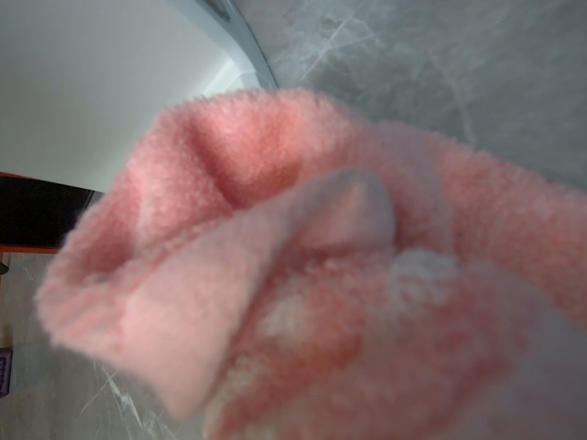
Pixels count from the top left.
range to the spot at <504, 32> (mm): 83
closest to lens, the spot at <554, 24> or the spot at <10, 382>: spot at <554, 24>
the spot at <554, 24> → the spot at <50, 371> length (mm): 445
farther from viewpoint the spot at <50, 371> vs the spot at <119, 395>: spot at <50, 371>
